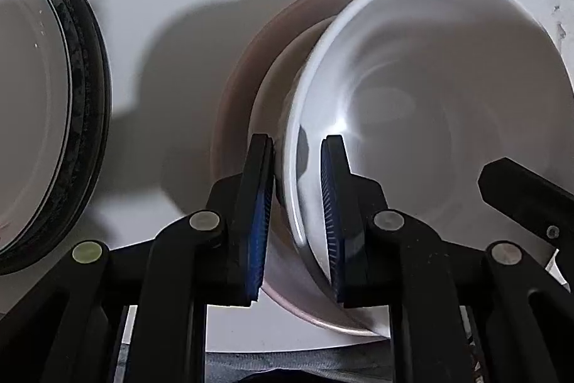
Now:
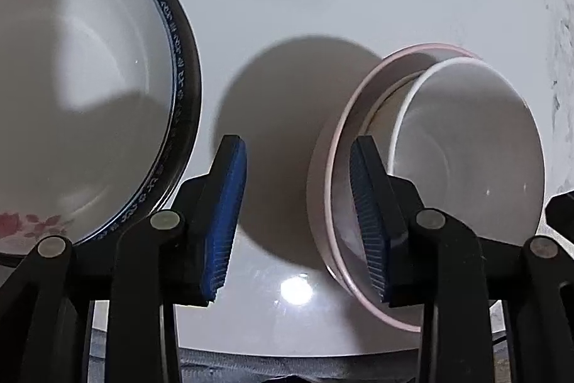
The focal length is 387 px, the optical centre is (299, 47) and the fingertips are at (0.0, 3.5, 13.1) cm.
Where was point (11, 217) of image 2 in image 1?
out of view
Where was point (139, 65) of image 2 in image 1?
[46, 62]
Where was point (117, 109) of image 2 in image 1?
[35, 106]
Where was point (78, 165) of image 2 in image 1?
[12, 170]
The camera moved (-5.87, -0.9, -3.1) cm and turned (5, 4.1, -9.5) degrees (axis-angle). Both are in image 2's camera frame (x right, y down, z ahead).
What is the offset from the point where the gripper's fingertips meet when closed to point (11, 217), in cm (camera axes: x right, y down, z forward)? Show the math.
In image 1: out of view, so can't triangulate
Depth by eye ≈ 13.8 cm
Right of the camera ≈ -14.2 cm
Down from the camera ≈ 8.4 cm
Offset = (right, down, depth) - fingertips = (-14.2, 8.4, 13.8) - (0.0, 3.5, 13.1) = (-14.2, 4.9, 0.7) cm
Would the fingertips close on that exact spot? no
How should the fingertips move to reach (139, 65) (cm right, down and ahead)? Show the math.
In image 1: (46, 62)
Lens distortion: too large to triangulate
Depth by eye ≈ 19.4 cm
Right of the camera ≈ -8.5 cm
Down from the camera ≈ 0.9 cm
Offset = (right, down, depth) - fingertips = (-8.5, 0.9, 19.4) - (0.0, 3.5, 13.1) = (-8.5, -2.6, 6.3) cm
Would the fingertips close on that exact spot? no
